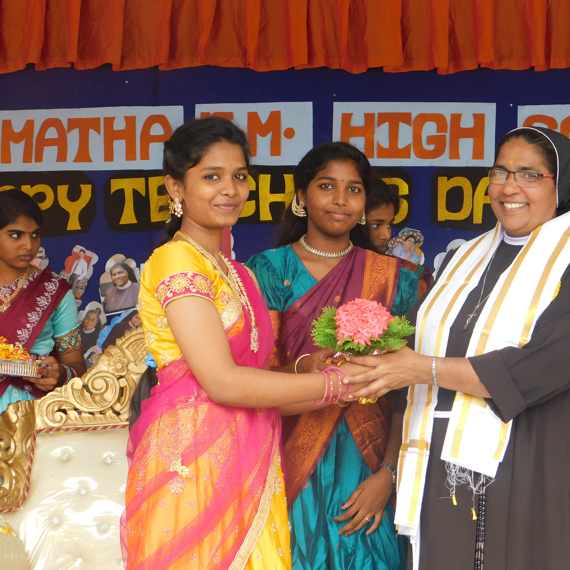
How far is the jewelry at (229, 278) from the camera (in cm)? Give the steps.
Endpoints: (179, 230), (257, 350)
Physical size ≈ 29.2 cm
Size in the image = √((257 − 179)² + (350 − 230)²) = 143 px
Focal length ≈ 1450 px
Depth = focal length × physical size / size in the image = 1450 × 29.2 / 143 = 296.1 cm
